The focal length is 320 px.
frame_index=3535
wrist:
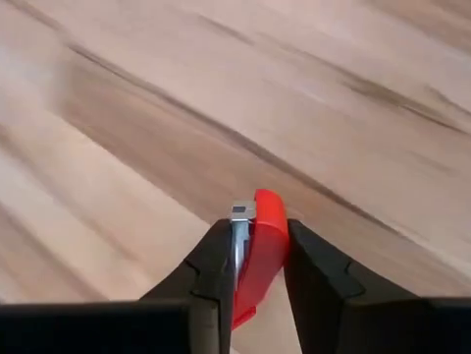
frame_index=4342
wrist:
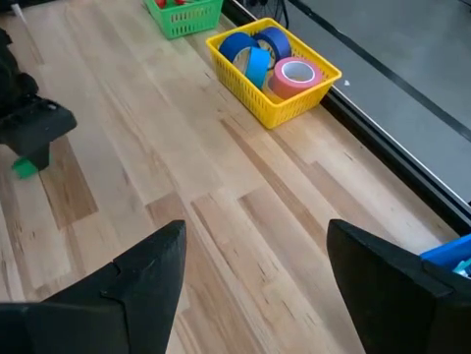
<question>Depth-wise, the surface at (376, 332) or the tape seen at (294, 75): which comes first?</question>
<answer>Comparing the surface at (376, 332) and the tape seen at (294, 75), the smaller distance from the camera belongs to the surface at (376, 332).</answer>
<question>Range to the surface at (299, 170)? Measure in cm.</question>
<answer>In camera coordinates, the surface at (299, 170) has a depth of 38 centimeters.</answer>
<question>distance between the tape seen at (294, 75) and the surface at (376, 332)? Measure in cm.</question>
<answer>The distance of the tape seen at (294, 75) from the surface at (376, 332) is about 38 centimeters.</answer>
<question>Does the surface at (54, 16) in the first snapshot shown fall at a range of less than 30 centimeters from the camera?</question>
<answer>yes</answer>
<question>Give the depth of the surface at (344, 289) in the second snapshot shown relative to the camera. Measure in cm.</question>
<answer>The surface at (344, 289) in the second snapshot shown sits 9 centimeters from the camera.</answer>
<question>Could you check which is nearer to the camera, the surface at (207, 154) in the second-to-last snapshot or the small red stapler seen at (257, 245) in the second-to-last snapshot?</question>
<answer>Between the surface at (207, 154) in the second-to-last snapshot and the small red stapler seen at (257, 245) in the second-to-last snapshot, the one more in the foreground is the small red stapler seen at (257, 245) in the second-to-last snapshot.</answer>
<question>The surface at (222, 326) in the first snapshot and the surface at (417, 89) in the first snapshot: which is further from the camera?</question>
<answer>Comparing the surface at (417, 89) in the first snapshot and the surface at (222, 326) in the first snapshot, the more distant object is the surface at (417, 89) in the first snapshot.</answer>
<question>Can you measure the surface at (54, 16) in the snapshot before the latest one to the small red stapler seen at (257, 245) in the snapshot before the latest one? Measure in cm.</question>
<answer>distance from the surface at (54, 16) in the snapshot before the latest one to the small red stapler seen at (257, 245) in the snapshot before the latest one is roughly 15 centimeters</answer>
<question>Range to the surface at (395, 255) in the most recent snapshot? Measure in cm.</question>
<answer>The photo places the surface at (395, 255) in the most recent snapshot at a depth of 8 centimeters.</answer>
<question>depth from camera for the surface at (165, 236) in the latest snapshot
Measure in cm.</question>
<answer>From where the picture was taken, the surface at (165, 236) in the latest snapshot is about 9 centimeters away.</answer>
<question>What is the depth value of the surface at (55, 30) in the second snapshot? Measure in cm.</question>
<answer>From the look of it, the surface at (55, 30) in the second snapshot is 51 centimeters from the camera.</answer>
